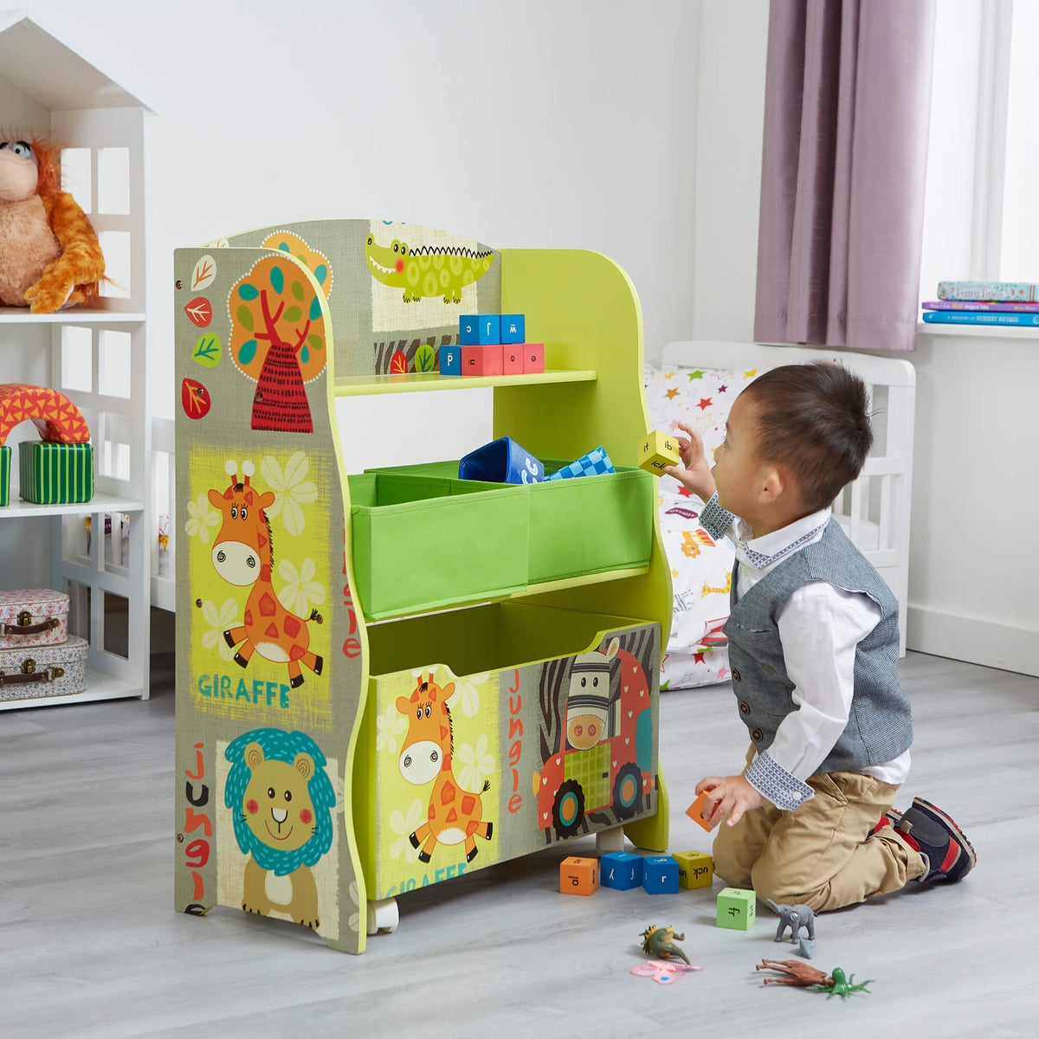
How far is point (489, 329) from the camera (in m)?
3.71
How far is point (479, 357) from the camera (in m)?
3.68
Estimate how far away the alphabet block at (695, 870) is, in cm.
366.0
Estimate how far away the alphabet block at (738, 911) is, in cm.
352.2
